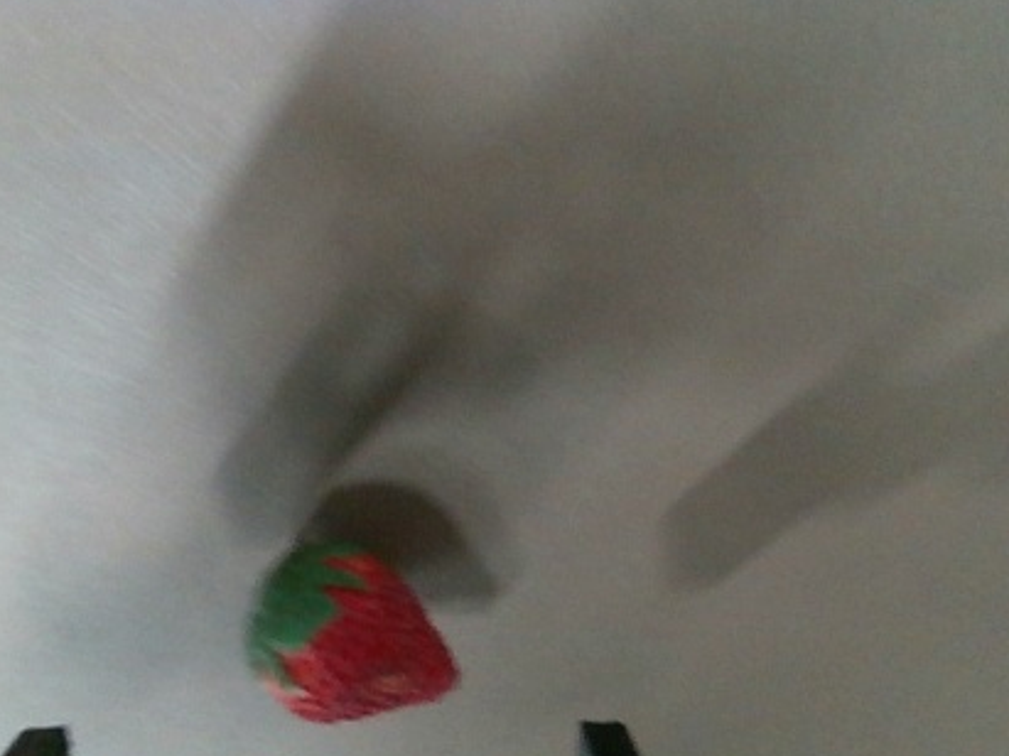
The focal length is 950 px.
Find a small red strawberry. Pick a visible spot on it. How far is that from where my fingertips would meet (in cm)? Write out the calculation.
Where the fingertips would meet: at (326, 747), depth ≈ 16.4 cm
Small red strawberry: at (342, 641), depth ≈ 16.9 cm
Ahead = object depth − fingertip depth = 16.9 − 16.4 = 0.5 cm
Right of the fingertips ≈ 0.3 cm
Down from the fingertips ≈ -1.7 cm
Distance = √(ahead² + right² + down²) = √(0.5² + 0.3² + (-1.7)²) = 1.8 cm
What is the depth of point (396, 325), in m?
0.16
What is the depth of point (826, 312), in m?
0.15
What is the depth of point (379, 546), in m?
0.19
